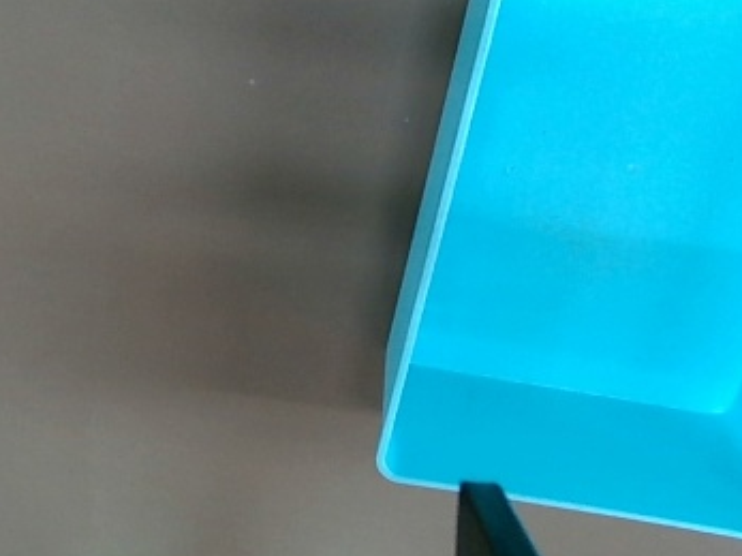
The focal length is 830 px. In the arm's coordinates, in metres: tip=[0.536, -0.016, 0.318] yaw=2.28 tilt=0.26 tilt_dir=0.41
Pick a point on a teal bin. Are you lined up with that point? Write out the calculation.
Teal bin: at (678, 294)
Going straight down, the gripper lands at: (294, 105)
Error right in the image: about 0.228 m
Error up in the image: about -0.112 m
Image right, in the arm's axes = (cos(yaw), sin(yaw)) = (cos(2.28), sin(2.28)) = (-0.651, 0.759)
Image up, in the arm's axes = (-sin(yaw), cos(yaw)) = (-0.759, -0.651)
Move = error right * image right + error up * image up = 0.228 * (-0.651, 0.759) + (-0.112) * (-0.759, -0.651) = (-0.063, 0.246) m
Target = tip + move = (0.536, -0.016) + (-0.063, 0.246) = (0.473, 0.230) m
Length of the move = sqrt((-0.063)^2 + 0.246^2) = 0.254 m
Lined up (within 0.02 m)? 0.254 >= 0.02, so no
